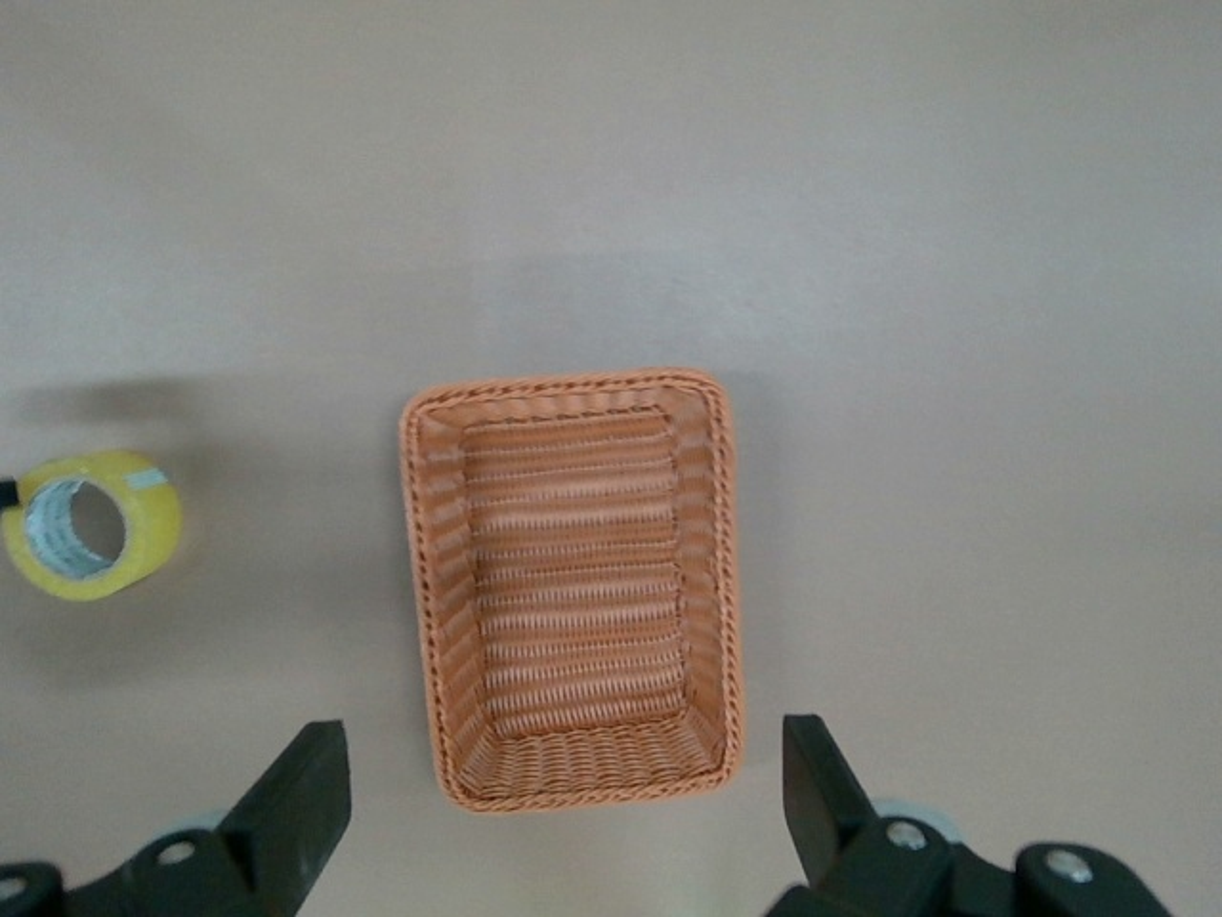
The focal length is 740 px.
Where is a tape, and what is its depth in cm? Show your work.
Position in the image: (44, 543)
Edges: (61, 460), (125, 588)
Size in pixels = √((125 - 61)² + (588 - 460)²) = 143 px
Real size ≈ 10.7 cm
Depth = focal length × real size / size in pixels = 740 × 10.7 / 143 = 55.4 cm
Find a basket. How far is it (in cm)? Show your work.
Position in the image: (569, 497)
Edges: (561, 377), (594, 804)
Size in pixels = √((594 - 561)² + (804 - 377)²) = 428 px
Real size ≈ 33.3 cm
Depth = focal length × real size / size in pixels = 740 × 33.3 / 428 = 57.6 cm
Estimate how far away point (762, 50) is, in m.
0.560
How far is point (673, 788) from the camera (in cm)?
57.8
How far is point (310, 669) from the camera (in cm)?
61.4
